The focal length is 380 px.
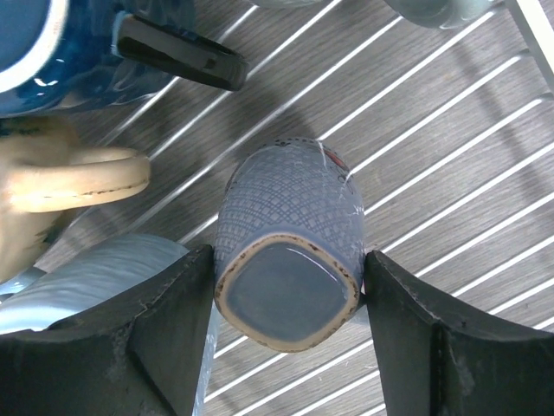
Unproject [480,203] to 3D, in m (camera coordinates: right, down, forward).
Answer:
(0.132, -0.003, 0.234)

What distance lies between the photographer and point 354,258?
0.126 metres

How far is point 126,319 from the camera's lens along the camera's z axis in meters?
0.079

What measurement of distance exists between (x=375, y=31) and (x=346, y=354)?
222 mm

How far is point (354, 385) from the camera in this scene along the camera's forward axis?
0.945ft

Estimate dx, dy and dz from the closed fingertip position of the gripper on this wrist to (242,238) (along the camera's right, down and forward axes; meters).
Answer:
(-0.016, -0.010, -0.025)

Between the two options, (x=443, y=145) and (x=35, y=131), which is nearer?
(x=35, y=131)

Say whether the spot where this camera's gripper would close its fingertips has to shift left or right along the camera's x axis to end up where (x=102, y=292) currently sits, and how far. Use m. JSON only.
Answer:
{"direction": "left", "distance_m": 0.072}

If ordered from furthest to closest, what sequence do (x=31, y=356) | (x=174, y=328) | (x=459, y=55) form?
(x=459, y=55) → (x=174, y=328) → (x=31, y=356)

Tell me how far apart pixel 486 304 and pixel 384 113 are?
6.05 inches

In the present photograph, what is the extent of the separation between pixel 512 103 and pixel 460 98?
30 millimetres

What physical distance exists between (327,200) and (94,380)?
0.300 feet

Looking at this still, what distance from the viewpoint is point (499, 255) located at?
24.3 cm

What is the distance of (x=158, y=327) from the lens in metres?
0.089

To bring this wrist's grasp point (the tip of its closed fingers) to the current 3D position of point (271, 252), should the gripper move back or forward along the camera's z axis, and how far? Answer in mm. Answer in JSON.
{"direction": "back", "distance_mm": 30}

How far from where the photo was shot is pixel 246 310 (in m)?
0.128

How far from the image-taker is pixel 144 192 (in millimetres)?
257

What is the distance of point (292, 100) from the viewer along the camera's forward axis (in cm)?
22.8

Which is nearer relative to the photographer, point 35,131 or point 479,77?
point 35,131

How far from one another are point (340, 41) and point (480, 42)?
0.080 m

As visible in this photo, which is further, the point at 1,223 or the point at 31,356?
the point at 1,223

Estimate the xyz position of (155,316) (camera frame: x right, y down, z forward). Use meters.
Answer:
(-0.028, 0.025, 0.087)

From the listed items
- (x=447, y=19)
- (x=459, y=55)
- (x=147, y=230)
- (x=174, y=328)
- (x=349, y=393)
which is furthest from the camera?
(x=349, y=393)

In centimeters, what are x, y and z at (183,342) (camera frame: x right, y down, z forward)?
(-2.6, 3.8, 10.7)

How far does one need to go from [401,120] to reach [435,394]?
182 millimetres

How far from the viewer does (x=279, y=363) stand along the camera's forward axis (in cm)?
28.9

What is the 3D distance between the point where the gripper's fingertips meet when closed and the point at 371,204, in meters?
0.112
